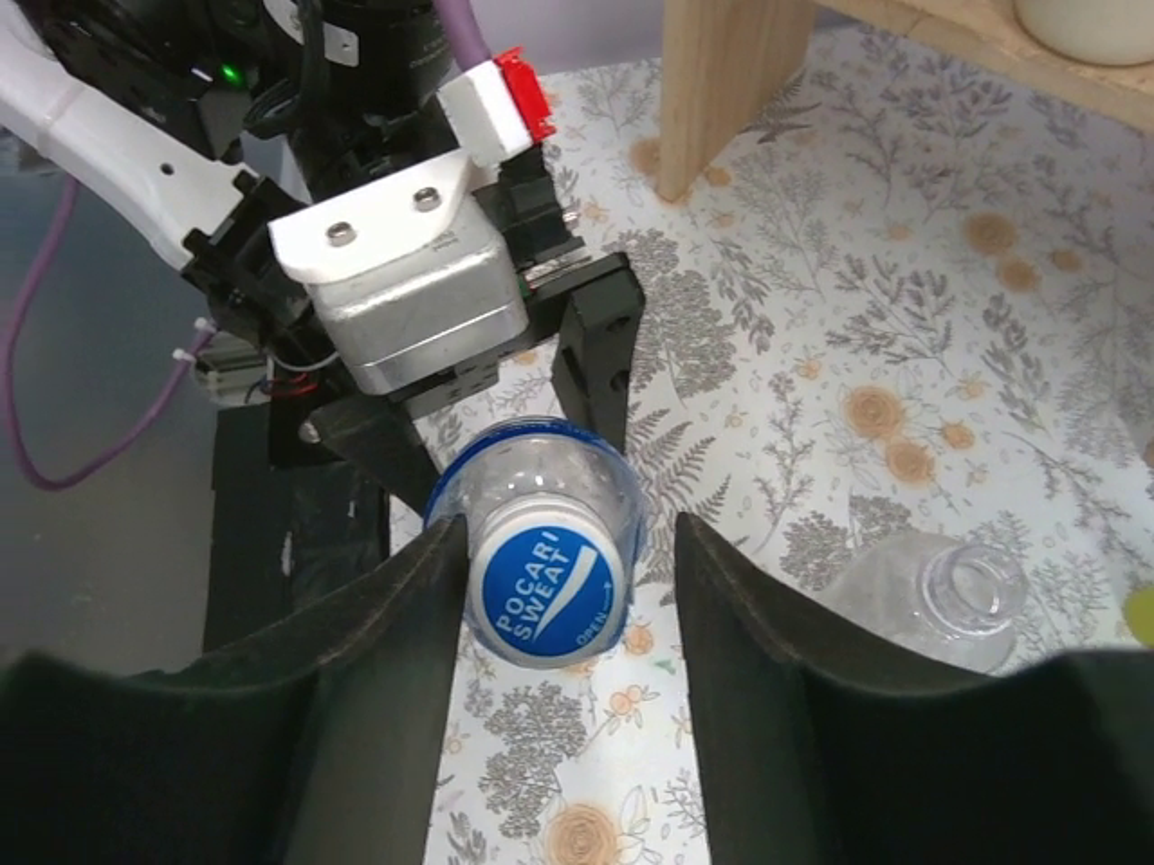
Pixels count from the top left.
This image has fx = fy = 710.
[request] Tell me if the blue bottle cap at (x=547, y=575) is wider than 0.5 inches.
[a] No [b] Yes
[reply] b
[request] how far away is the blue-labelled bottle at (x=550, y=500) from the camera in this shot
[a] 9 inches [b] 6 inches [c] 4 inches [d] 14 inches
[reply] b
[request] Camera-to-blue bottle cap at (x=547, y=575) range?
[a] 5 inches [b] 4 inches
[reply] a
